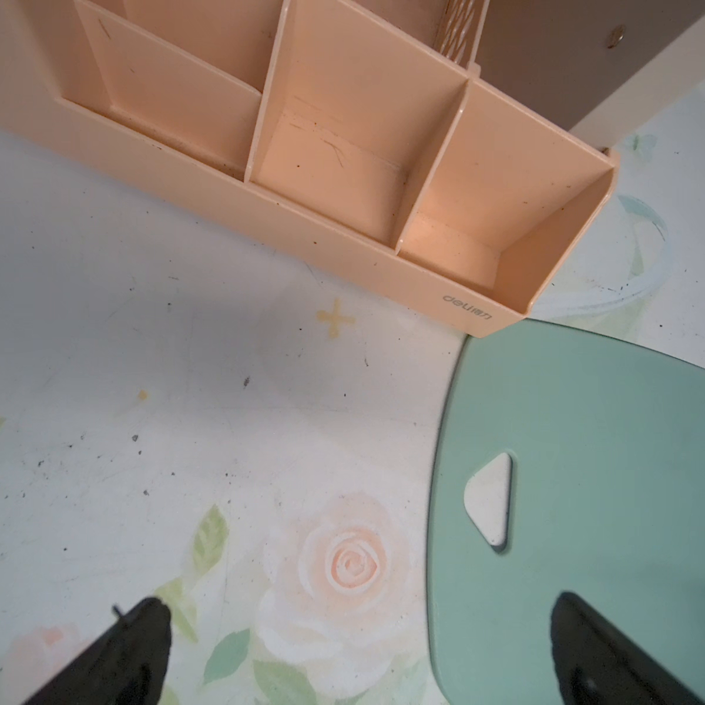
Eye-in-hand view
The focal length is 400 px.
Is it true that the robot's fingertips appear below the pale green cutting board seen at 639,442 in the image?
Yes.
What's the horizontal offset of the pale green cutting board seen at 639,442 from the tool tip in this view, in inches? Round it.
To line the gripper up with the pale green cutting board seen at 639,442, it needs to move 8 inches right.
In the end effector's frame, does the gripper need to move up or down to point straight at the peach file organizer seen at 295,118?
In the tool frame, the vertical direction toward the peach file organizer seen at 295,118 is up.
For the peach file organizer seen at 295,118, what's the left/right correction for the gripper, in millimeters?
I need to move sideways to line up with the peach file organizer seen at 295,118, and the move is 36 millimeters left.
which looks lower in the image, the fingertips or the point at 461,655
The point at 461,655 is lower in the image.
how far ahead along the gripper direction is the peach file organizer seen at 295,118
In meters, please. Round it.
Moving straight along its axis, the tool tip reaches the level of the peach file organizer seen at 295,118 after 0.18 meters.
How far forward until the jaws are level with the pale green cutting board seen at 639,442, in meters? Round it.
In the gripper's forward direction, the gap from the tips to the pale green cutting board seen at 639,442 measures 0.18 meters.
